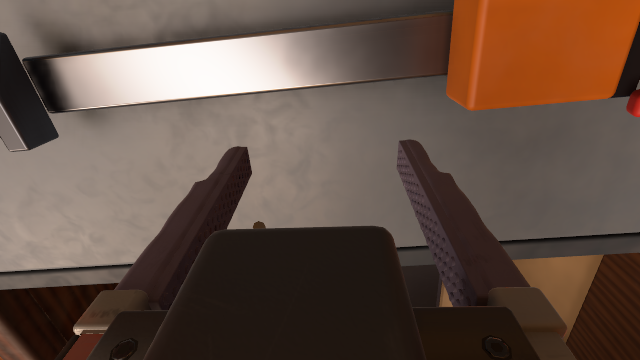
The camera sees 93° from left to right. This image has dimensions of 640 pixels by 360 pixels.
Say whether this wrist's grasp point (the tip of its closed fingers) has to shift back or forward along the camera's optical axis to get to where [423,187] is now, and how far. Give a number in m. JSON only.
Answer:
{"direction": "back", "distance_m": 0.048}

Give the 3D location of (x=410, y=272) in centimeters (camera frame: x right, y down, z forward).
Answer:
(34.1, 34.8, 115.3)

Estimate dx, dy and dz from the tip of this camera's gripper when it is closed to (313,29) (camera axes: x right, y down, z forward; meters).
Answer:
(-0.007, -0.109, 0.080)

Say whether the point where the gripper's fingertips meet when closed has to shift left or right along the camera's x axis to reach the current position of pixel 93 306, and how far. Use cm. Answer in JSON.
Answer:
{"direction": "left", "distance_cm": 5.7}

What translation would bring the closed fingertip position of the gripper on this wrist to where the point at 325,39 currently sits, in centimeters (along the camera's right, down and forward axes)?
(0.3, -10.3, 8.3)

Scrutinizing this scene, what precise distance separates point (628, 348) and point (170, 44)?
1.027m

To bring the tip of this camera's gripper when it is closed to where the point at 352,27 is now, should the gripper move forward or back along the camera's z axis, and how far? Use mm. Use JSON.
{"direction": "forward", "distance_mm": 78}

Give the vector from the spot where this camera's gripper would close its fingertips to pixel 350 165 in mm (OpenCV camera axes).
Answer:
(32, -3, 166)

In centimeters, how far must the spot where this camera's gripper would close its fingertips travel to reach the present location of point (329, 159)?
16.4

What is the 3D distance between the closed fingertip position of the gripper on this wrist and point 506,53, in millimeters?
141

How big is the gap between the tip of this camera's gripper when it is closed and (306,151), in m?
0.162

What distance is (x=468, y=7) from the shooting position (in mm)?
203

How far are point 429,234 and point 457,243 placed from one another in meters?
0.019

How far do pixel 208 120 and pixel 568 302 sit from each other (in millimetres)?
1133

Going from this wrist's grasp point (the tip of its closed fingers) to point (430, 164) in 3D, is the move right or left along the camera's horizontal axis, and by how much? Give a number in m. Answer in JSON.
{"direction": "right", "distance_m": 0.047}

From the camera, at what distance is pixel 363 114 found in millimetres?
308

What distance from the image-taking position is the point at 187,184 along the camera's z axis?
350mm

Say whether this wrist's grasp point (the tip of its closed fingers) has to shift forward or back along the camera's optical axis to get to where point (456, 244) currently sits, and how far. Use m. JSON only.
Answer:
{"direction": "back", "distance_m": 0.077}

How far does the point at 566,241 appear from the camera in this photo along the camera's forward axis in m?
0.377

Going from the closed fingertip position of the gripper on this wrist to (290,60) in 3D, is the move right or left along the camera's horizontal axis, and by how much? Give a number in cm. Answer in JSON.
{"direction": "left", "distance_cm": 2.7}
